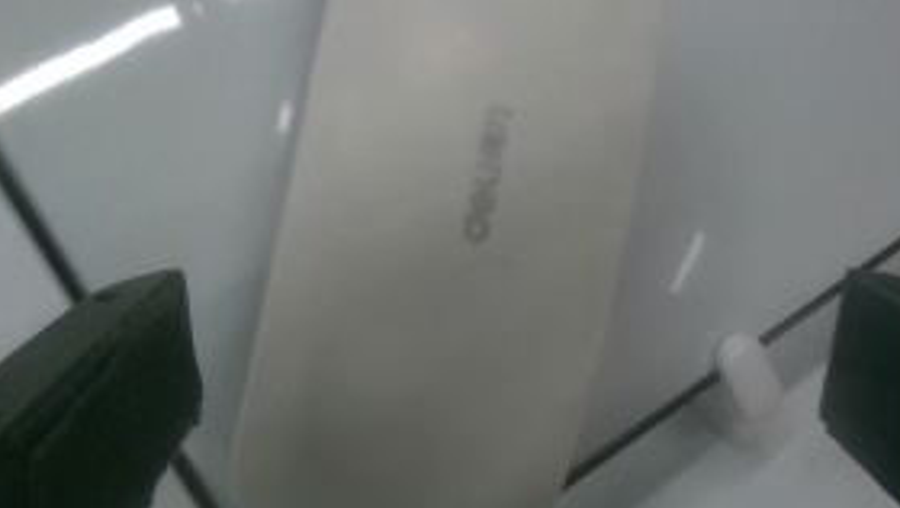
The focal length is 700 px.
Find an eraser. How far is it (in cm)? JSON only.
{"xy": [464, 191], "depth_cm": 11.2}
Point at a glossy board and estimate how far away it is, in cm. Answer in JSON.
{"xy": [882, 27], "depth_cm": 17.4}
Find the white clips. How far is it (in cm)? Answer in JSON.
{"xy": [747, 381], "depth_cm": 16.0}
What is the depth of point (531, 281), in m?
0.115
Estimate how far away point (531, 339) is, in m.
0.116
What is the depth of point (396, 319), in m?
0.113
